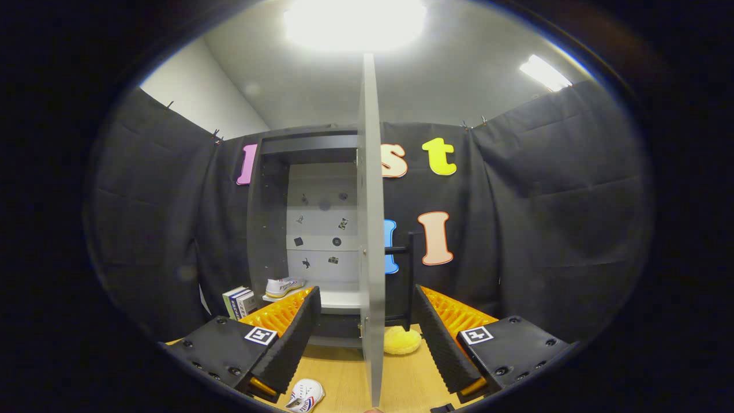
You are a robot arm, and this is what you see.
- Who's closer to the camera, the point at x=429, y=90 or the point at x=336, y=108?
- The point at x=429, y=90
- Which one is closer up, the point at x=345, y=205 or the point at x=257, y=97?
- The point at x=345, y=205
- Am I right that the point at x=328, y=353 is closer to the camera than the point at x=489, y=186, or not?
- Yes
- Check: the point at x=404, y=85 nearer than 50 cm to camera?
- No
